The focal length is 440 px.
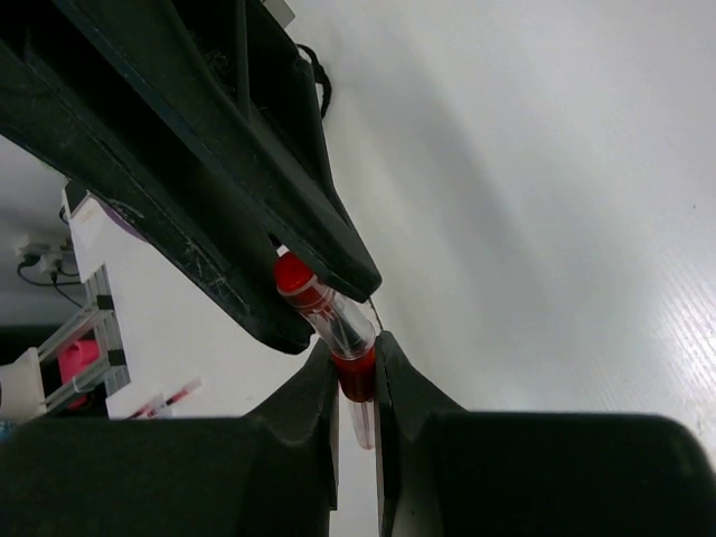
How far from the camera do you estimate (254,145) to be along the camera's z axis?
3.20 inches

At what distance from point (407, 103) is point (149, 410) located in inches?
24.96

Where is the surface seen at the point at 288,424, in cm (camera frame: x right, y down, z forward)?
(-1.3, 2.5, 7.3)

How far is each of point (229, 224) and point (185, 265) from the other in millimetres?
14

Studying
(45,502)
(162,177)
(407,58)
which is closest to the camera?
(45,502)

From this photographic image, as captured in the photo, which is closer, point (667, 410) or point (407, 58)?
point (667, 410)

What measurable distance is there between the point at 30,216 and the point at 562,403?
1232 millimetres

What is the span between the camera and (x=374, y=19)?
1.732 ft

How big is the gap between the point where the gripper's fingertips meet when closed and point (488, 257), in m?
0.318

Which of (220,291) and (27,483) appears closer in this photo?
(27,483)

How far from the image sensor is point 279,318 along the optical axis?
0.103m

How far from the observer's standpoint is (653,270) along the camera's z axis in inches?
14.27

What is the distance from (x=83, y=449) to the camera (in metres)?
0.033

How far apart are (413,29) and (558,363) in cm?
39.2

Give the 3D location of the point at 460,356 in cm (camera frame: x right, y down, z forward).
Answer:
(9.6, 8.4, 44.9)

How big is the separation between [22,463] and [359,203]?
504 mm

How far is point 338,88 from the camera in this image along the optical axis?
55.2 cm

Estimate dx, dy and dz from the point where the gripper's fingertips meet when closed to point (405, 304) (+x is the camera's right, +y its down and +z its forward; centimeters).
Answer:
(4.6, 1.2, 33.8)

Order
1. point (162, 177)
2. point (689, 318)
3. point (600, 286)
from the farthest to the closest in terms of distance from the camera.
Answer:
point (600, 286) > point (689, 318) > point (162, 177)

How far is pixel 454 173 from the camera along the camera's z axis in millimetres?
462

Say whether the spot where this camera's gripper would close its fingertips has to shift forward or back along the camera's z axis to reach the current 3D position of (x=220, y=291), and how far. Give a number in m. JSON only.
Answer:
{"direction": "back", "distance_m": 0.050}

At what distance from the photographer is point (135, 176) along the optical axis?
0.086m

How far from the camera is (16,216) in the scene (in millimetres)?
1051

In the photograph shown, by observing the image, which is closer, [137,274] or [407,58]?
[407,58]

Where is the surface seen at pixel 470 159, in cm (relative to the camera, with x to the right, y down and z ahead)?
(10.8, -11.8, 45.3)

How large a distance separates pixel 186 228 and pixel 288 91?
70mm

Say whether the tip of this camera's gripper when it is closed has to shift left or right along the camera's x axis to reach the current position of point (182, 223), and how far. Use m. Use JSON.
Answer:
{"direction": "left", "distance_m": 0.035}
